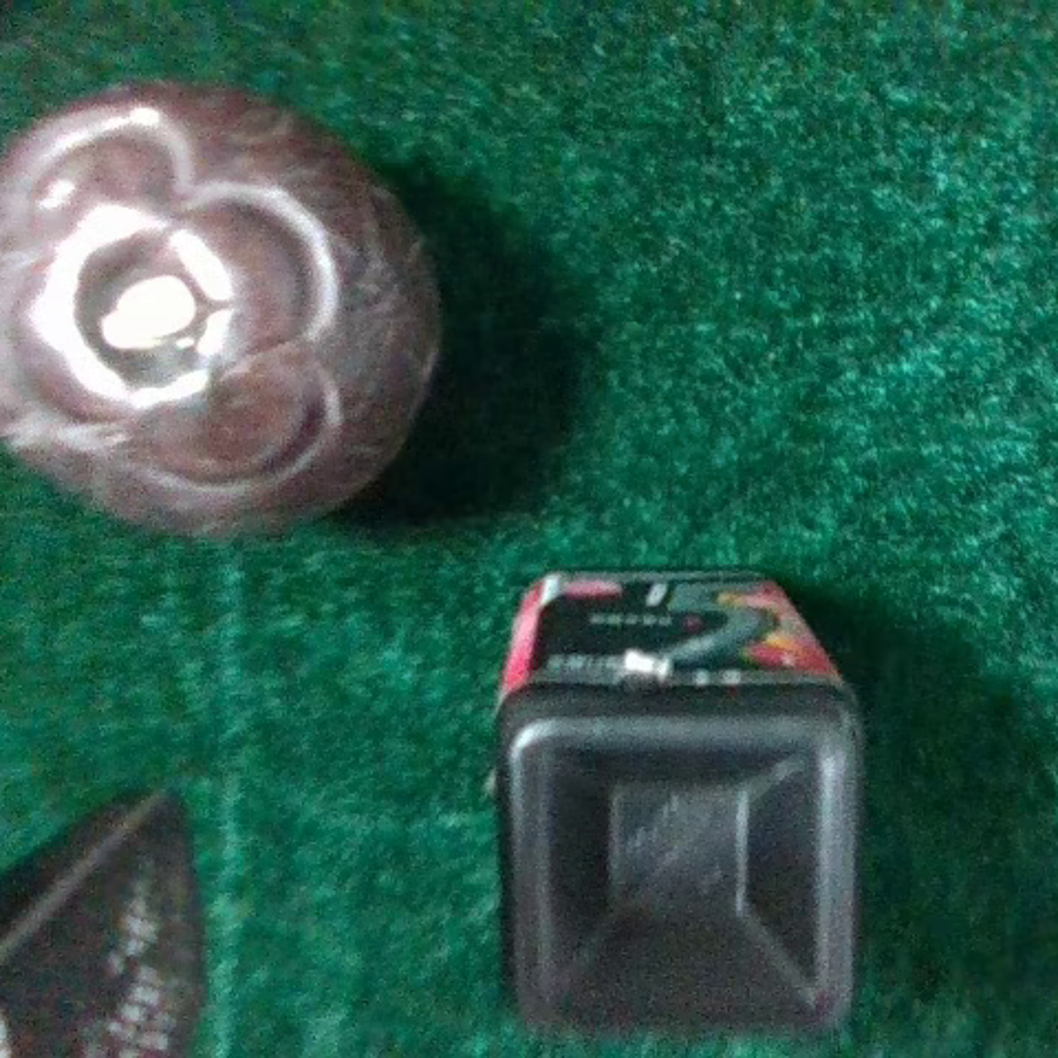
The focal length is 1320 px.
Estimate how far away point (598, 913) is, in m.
0.143
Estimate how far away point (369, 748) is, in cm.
21.8
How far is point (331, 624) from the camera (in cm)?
21.4
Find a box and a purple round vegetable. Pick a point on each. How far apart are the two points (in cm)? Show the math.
Box: pixel (682, 838), depth ≈ 14.2 cm
Purple round vegetable: pixel (192, 298), depth ≈ 15.4 cm
Difference in the image plane ≈ 8.2 cm
Depth difference = 15.4 - 14.2 = 1.2 cm
Total distance = √(difference in the image plane² + depth difference²) = √(8.2² + 1.2²) = 8.3 cm
